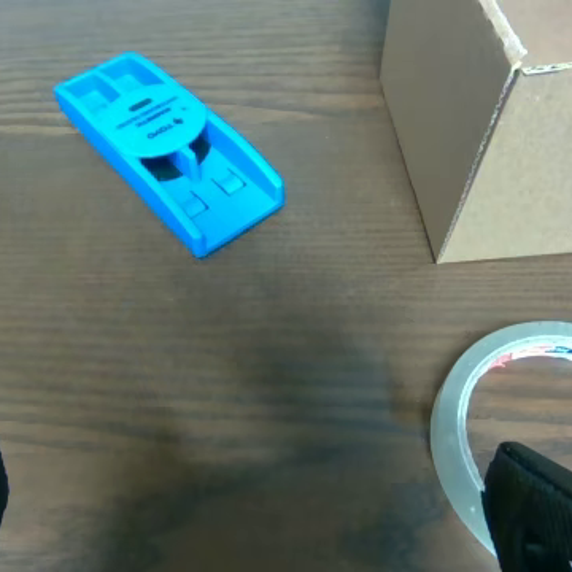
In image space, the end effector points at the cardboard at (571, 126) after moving up.
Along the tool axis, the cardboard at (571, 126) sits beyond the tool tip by 9.9 cm.
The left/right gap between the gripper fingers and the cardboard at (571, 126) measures 10.7 cm right.
